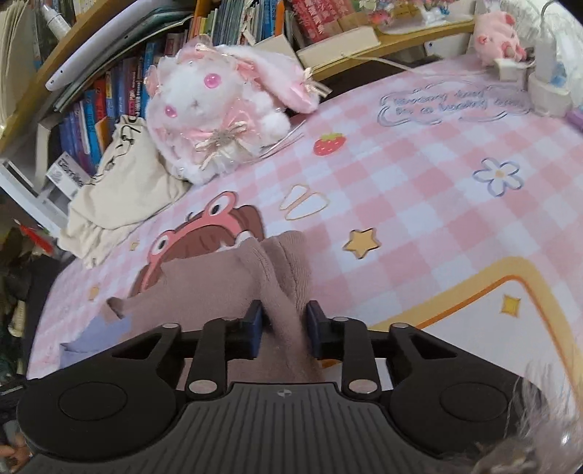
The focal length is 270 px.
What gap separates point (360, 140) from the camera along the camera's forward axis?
251 millimetres

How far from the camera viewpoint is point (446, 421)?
0.039 meters

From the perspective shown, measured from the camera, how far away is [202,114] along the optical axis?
27.2cm

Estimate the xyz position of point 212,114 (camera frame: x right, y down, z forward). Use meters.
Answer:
(-0.078, -0.143, 0.274)

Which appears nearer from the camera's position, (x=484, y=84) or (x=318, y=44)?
(x=484, y=84)

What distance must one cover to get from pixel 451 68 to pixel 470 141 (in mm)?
181

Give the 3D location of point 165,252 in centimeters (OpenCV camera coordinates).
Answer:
(-13.7, 1.1, 30.2)

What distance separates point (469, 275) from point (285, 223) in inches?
5.94

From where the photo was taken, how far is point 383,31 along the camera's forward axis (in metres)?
0.306

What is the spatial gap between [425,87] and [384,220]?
0.214 meters

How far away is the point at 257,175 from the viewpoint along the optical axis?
0.300 metres

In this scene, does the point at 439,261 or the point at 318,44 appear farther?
the point at 318,44

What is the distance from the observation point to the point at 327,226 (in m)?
0.206

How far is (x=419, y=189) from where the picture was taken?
0.184m

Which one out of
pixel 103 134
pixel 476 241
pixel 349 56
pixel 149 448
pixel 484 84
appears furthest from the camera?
pixel 103 134

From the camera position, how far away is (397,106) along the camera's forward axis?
25.8 centimetres

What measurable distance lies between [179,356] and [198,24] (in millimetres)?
449
